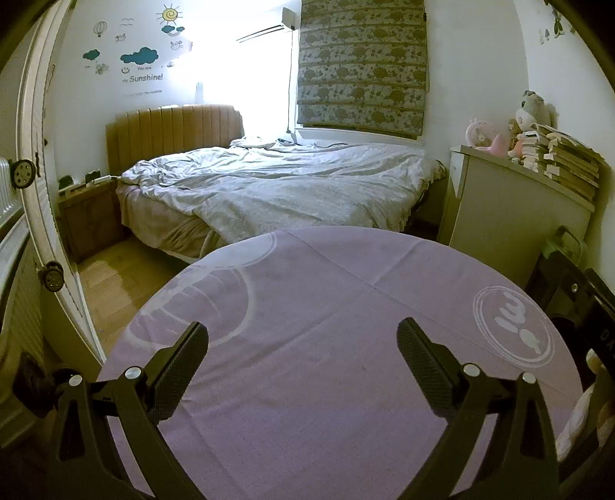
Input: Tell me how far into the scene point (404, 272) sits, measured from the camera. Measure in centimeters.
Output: approximately 32.2 cm
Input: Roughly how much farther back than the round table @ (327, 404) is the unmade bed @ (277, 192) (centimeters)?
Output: approximately 64.3 cm
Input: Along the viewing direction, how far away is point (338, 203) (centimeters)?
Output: approximately 73.6 cm
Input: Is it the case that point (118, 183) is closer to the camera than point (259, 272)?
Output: no
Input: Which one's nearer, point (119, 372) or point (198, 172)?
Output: point (119, 372)
